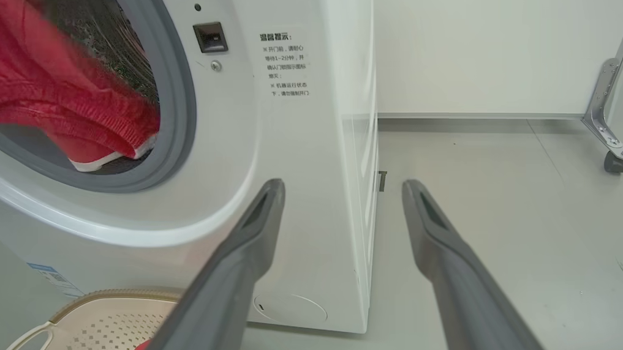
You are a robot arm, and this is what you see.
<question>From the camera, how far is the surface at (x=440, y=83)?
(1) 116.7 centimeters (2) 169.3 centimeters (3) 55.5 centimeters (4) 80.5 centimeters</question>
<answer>4</answer>
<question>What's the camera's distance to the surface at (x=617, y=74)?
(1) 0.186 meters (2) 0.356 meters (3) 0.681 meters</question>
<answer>3</answer>
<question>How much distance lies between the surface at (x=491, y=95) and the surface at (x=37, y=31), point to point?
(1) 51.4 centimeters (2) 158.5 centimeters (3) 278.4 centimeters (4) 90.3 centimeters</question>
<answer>4</answer>
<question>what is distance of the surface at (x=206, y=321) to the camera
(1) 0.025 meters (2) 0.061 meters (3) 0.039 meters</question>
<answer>2</answer>
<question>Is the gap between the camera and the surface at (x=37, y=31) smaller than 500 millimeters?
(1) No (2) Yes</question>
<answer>2</answer>
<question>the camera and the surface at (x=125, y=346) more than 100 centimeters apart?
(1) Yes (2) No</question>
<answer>2</answer>
